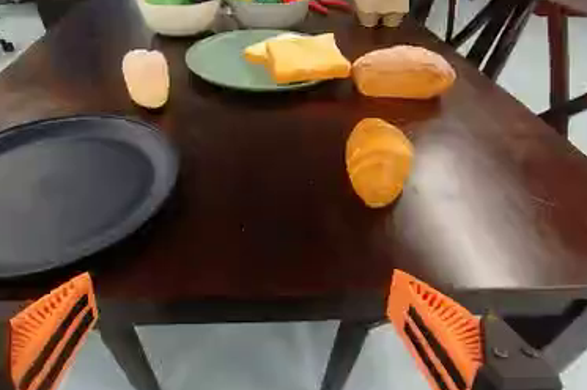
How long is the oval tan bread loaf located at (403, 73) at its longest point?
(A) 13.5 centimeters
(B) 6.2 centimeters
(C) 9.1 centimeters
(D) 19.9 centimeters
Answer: A
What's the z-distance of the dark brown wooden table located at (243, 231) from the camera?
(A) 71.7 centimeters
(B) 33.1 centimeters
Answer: B
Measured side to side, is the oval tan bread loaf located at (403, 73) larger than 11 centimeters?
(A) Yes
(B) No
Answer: B
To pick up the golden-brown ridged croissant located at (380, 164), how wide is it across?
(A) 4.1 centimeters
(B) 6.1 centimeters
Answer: B
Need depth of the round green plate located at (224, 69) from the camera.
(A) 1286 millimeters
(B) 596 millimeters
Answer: B
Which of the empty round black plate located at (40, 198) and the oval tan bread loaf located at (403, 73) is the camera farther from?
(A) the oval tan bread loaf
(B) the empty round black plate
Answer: A
